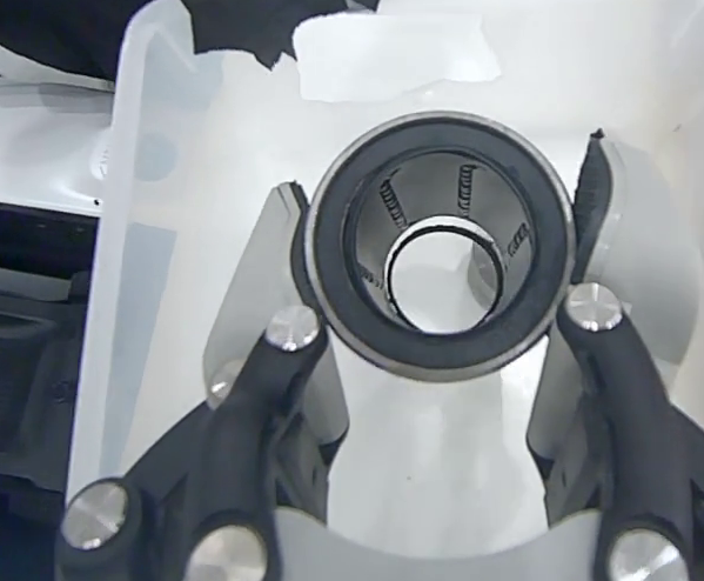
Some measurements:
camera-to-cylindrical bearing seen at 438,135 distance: 10.6 cm
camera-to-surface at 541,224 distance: 10.0 cm
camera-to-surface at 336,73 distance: 20.8 cm
